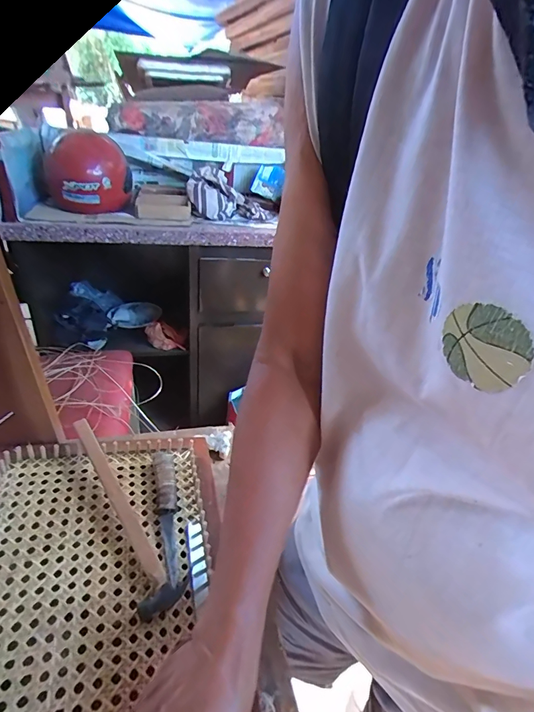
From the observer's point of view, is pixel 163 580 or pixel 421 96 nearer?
pixel 421 96

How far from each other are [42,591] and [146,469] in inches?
7.19

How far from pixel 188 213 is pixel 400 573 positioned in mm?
1243

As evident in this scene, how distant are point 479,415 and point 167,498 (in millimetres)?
421

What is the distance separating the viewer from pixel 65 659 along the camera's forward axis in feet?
1.190

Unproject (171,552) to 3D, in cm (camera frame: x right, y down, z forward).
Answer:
(-11.4, 23.4, 46.4)

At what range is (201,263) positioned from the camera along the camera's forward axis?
1.286m

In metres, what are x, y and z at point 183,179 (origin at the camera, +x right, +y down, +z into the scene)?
(-0.369, -0.774, 1.709)

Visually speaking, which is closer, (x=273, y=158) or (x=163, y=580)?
(x=163, y=580)

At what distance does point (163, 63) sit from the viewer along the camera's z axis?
1.979 meters

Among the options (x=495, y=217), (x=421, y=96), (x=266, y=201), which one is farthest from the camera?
(x=266, y=201)

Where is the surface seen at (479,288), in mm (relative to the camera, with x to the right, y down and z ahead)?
(89, -28, 162)

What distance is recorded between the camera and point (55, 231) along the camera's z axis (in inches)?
43.76

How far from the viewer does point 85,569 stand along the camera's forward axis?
0.428 meters

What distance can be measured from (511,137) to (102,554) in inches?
20.22

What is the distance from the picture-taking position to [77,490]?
50.4 centimetres

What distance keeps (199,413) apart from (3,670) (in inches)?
48.55

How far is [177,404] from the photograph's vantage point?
1.475 meters

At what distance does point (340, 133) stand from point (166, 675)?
0.393 m

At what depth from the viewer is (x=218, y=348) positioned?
1.557 metres

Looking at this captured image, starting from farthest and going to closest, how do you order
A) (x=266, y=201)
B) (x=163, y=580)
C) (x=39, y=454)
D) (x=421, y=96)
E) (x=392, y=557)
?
(x=266, y=201)
(x=39, y=454)
(x=163, y=580)
(x=392, y=557)
(x=421, y=96)

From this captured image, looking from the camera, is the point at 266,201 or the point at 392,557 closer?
the point at 392,557

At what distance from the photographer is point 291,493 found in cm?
32.3
